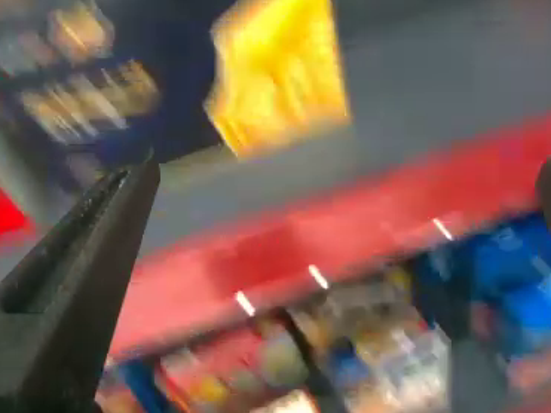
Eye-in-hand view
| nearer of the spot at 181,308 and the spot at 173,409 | the spot at 181,308 |
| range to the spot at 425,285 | 0.605 meters |
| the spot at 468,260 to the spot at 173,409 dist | 0.383 meters |
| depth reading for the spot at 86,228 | 0.101 meters |
